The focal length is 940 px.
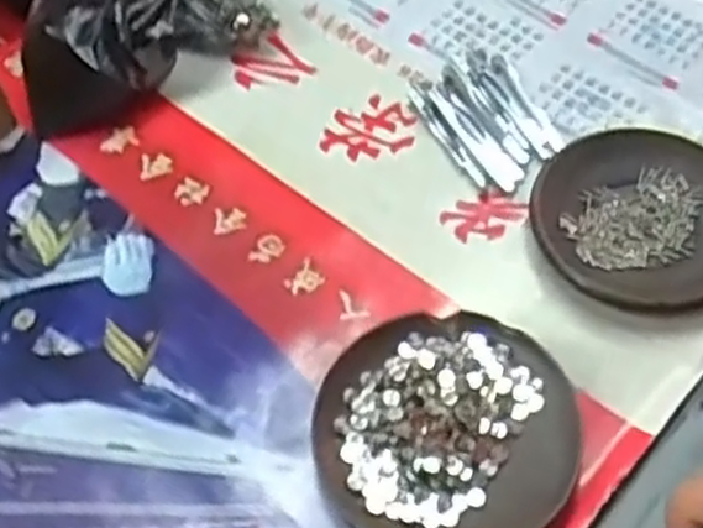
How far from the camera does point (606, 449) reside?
41.3 cm

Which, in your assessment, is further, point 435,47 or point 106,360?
point 435,47

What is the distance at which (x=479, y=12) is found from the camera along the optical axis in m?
0.594

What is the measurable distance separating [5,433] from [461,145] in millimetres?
269

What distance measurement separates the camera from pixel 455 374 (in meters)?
0.423

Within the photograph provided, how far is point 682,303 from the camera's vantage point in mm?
440

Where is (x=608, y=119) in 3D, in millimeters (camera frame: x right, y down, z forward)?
(148, -83, 533)

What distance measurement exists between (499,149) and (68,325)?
240 millimetres

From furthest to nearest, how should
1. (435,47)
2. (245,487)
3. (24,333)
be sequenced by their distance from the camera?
(435,47) → (24,333) → (245,487)

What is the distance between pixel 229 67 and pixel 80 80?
3.41 inches

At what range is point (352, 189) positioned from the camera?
512 millimetres

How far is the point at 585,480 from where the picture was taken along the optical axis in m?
0.407

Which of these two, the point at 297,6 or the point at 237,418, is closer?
the point at 237,418

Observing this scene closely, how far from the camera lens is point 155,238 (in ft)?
1.631

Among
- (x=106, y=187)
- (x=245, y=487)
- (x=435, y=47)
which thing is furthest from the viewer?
(x=435, y=47)

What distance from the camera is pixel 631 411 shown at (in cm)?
42.2

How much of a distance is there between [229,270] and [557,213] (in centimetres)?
17.0

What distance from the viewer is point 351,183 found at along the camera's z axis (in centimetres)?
51.6

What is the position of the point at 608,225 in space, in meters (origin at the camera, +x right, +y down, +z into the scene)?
(0.133, -0.020, 0.478)

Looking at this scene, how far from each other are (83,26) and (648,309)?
0.328m

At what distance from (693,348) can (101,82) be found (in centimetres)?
33.8

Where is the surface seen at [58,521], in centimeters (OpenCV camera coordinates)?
(-12.3, 11.0, 41.2)

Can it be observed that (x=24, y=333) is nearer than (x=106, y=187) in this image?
Yes
